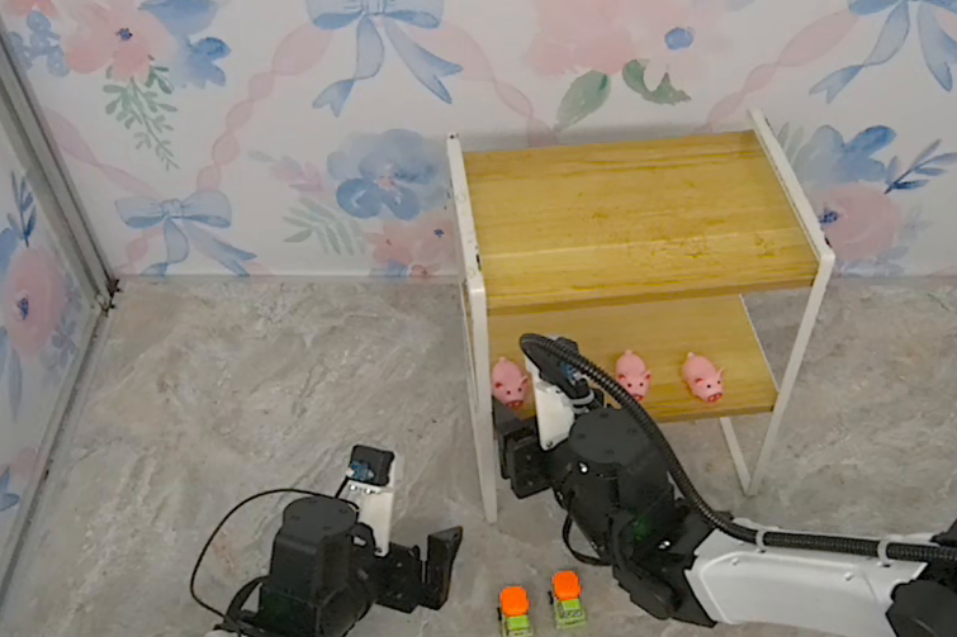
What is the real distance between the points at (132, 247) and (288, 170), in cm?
25.3
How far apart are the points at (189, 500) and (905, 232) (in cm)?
92.6
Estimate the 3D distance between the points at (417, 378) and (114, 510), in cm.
36.6
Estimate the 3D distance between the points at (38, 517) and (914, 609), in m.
0.93
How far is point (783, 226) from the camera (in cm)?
81.5
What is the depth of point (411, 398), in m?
1.11
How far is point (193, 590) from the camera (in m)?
0.73
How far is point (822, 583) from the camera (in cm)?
58.1
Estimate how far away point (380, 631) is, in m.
0.93
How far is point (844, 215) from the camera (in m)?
1.19
